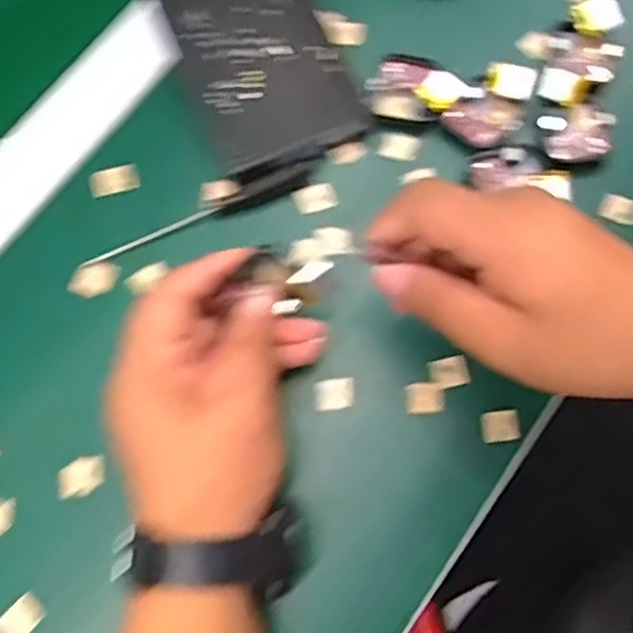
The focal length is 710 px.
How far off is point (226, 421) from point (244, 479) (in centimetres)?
2.6

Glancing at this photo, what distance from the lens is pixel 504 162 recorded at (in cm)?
39.8

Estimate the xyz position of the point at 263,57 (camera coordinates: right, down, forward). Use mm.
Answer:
(-31, -152, 412)

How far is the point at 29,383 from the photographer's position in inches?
18.36

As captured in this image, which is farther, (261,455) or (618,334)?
(261,455)

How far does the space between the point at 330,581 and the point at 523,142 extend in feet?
0.870

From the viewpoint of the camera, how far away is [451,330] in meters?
0.300

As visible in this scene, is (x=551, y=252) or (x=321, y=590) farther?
(x=321, y=590)

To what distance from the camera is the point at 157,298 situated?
1.049 feet

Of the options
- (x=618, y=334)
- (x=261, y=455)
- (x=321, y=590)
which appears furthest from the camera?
(x=321, y=590)

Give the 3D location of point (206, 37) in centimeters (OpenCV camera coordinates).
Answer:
(-6.5, -16.5, 41.5)

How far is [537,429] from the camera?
1.229ft

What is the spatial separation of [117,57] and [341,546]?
1.015 ft

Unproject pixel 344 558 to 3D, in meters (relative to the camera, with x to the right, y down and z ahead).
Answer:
(0.016, 0.129, 0.392)

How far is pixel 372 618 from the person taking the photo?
1.257 ft

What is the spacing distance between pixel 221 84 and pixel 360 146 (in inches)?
3.43

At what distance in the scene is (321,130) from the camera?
0.418 m

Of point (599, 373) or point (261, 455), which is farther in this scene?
point (261, 455)

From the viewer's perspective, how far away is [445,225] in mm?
282

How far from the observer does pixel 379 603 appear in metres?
0.385

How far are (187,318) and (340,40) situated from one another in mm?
204

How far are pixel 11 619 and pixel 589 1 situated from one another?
1.512 ft

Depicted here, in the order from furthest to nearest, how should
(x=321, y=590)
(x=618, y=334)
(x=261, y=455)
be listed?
(x=321, y=590) → (x=261, y=455) → (x=618, y=334)
